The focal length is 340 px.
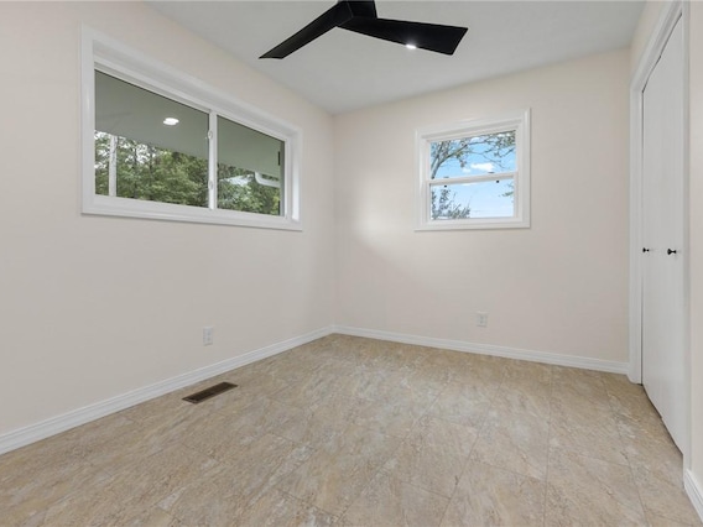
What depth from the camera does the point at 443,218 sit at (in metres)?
3.68

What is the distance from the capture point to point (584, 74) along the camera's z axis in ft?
9.77

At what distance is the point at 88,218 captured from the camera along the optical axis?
1984 mm

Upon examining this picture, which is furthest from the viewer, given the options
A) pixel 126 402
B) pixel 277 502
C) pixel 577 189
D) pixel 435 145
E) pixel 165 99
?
pixel 435 145

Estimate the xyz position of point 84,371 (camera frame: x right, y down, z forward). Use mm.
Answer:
(-1559, 633, 1964)

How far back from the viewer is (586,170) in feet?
9.75

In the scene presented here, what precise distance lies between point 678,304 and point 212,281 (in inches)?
115

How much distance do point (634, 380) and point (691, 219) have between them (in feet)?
5.84

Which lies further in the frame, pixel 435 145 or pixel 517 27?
pixel 435 145

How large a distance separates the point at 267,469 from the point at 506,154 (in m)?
3.30

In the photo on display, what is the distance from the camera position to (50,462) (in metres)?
1.58

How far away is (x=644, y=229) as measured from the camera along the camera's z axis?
8.19 ft

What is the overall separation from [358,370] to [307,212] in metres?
1.81

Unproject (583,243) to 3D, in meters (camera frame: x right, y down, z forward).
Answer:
(1.97, -0.17, 3.00)

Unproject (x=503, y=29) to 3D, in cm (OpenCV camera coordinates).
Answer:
(111, -173, 257)

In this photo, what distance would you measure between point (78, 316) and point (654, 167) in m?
3.62

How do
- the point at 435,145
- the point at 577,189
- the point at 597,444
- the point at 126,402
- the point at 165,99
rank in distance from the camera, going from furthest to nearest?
the point at 435,145, the point at 577,189, the point at 165,99, the point at 126,402, the point at 597,444

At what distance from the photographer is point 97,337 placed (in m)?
2.02

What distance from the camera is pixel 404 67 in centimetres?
310

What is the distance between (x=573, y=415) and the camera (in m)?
2.13

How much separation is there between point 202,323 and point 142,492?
4.62 feet

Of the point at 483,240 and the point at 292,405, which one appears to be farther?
the point at 483,240

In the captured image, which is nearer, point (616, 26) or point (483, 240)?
point (616, 26)
